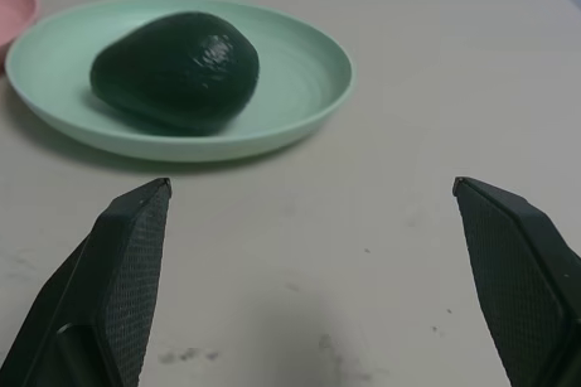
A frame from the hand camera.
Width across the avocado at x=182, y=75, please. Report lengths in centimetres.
7.5

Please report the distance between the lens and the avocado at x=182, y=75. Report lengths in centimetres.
22.3

